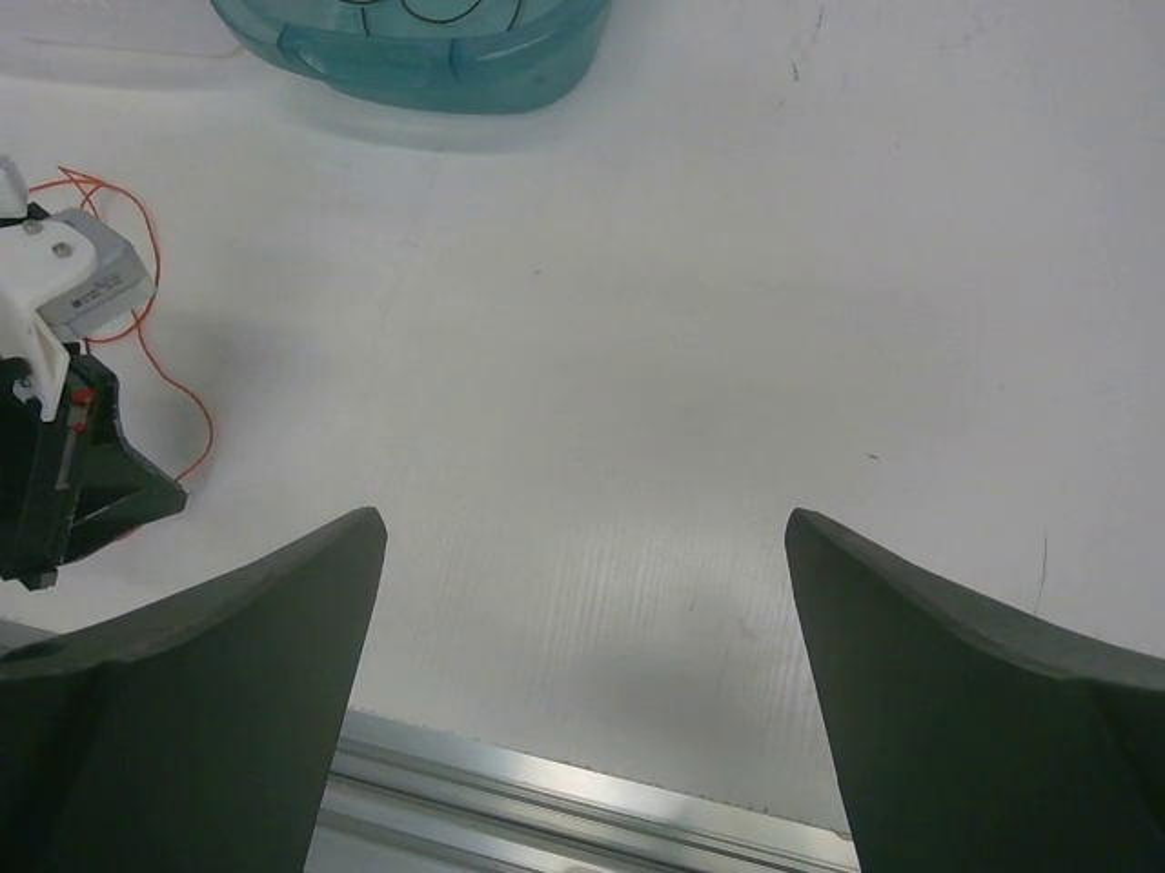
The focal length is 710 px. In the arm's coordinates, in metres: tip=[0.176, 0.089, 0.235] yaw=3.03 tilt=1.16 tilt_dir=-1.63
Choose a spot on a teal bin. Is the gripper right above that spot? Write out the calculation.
Teal bin: at (443, 55)
Where the gripper would land: (641, 599)
Error right in the picture ~ -0.090 m
Error up in the picture ~ 0.270 m
Picture right, in the arm's axes = (cos(yaw), sin(yaw)) = (cos(3.03), sin(3.03)) = (-0.994, 0.111)
Picture up, in the arm's axes = (-sin(yaw), cos(yaw)) = (-0.111, -0.994)
Move = error right * picture right + error up * picture up = -0.090 * (-0.994, 0.111) + 0.270 * (-0.111, -0.994) = (0.059, -0.278) m
Target = tip + move = (0.176, 0.089) + (0.059, -0.278) = (0.235, -0.189) m
Distance to move = sqrt(0.059**2 + (-0.278)**2) = 0.284 m
Lined up (within 0.02 m)? 0.284 >= 0.02, so no
